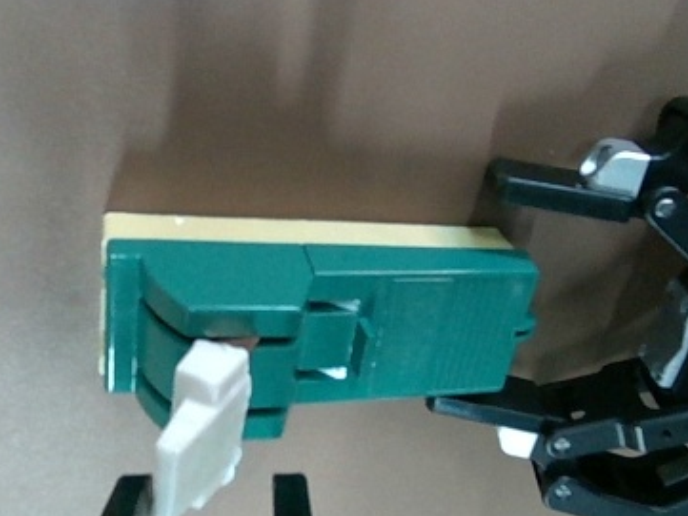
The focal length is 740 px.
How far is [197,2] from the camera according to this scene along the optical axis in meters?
0.177

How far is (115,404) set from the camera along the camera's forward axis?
0.748 ft

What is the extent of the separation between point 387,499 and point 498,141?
14.5cm

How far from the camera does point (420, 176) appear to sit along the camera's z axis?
0.218 m

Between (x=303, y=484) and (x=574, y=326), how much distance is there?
0.489 ft

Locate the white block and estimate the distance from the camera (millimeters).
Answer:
(197, 435), 146 millimeters

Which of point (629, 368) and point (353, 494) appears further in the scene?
point (353, 494)

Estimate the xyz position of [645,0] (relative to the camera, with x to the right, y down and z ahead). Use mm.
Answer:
(84, -72, 211)

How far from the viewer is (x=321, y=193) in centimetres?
21.2

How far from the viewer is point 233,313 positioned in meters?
0.166

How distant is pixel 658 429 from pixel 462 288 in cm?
8.1

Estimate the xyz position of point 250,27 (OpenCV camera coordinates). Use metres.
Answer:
(-0.024, -0.058, 0.184)

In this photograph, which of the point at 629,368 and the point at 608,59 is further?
the point at 629,368

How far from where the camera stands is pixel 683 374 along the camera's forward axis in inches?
9.03

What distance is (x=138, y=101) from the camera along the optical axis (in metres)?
0.185

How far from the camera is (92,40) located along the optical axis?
0.573 feet

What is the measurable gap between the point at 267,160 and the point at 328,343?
0.053 metres

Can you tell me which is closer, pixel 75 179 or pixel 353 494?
pixel 75 179
